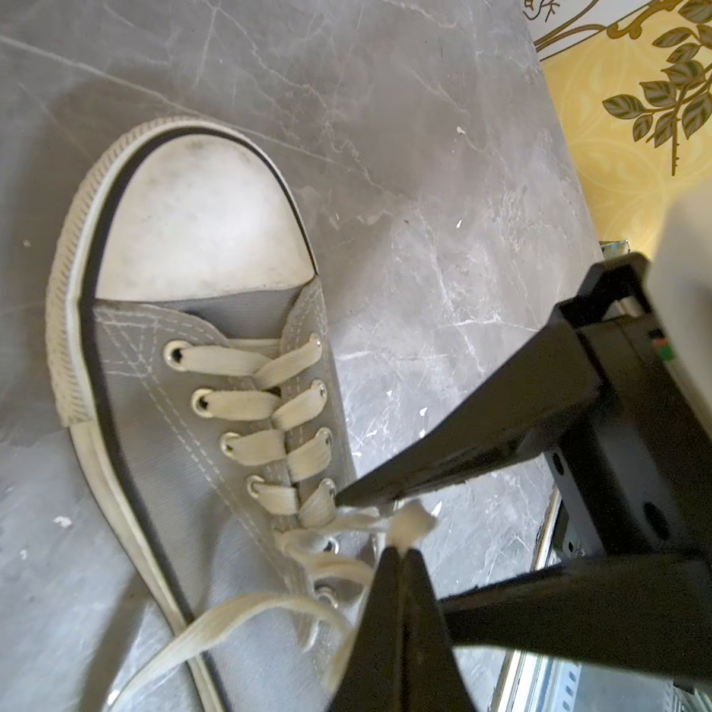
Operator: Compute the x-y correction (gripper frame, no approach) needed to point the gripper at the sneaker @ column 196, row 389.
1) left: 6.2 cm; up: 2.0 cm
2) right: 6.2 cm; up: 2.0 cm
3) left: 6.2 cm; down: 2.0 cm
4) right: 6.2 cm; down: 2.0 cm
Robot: 1
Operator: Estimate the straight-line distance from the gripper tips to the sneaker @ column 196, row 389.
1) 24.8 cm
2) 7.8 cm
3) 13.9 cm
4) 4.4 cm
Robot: 2
